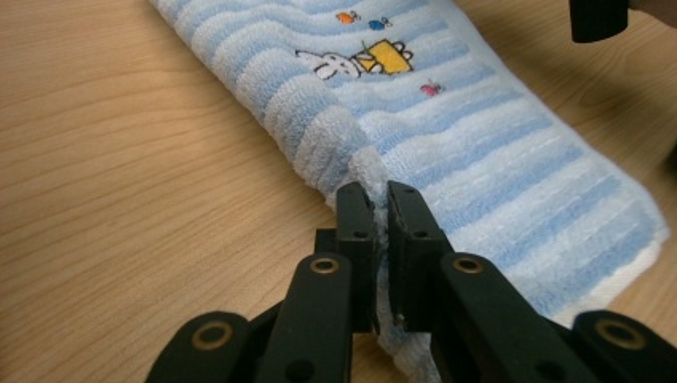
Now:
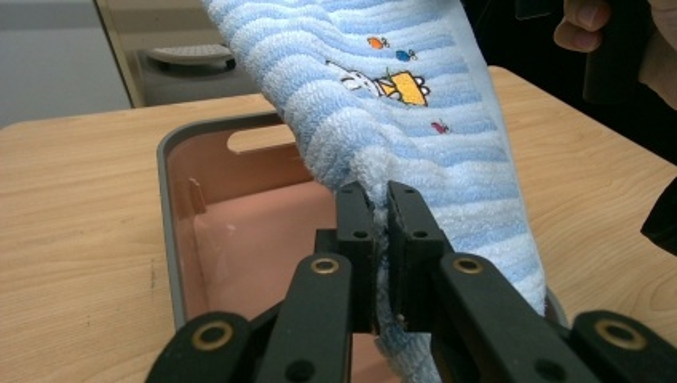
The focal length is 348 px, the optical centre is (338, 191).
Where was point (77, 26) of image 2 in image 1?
out of view
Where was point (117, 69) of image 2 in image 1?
out of view
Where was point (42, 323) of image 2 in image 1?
out of view
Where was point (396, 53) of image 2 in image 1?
moved
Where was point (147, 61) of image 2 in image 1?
out of view
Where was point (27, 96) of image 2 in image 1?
out of view
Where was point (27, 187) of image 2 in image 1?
out of view
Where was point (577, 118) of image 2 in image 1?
out of view
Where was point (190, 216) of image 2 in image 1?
out of view
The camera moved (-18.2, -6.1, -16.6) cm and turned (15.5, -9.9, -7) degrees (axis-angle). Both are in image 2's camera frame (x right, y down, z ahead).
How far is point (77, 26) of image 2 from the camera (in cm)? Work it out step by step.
Match in image 1: out of view, so can't triangulate
Estimated depth ≈ 108.2 cm
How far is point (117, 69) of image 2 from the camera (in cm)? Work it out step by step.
Match in image 1: out of view, so can't triangulate
Estimated depth ≈ 121.5 cm
